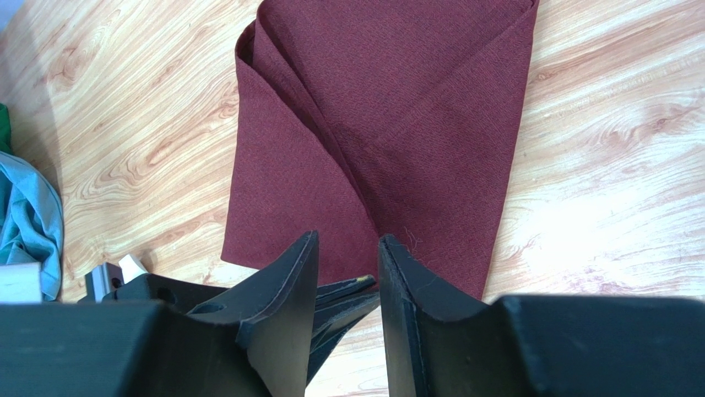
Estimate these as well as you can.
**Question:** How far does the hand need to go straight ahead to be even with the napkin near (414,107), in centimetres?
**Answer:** Approximately 14.3 cm.

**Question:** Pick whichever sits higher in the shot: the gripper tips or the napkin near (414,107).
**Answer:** In the shot, the napkin near (414,107) appears higher than the gripper tips.

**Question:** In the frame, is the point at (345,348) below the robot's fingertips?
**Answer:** Yes.

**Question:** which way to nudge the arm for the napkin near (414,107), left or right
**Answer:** It's right for the napkin near (414,107).

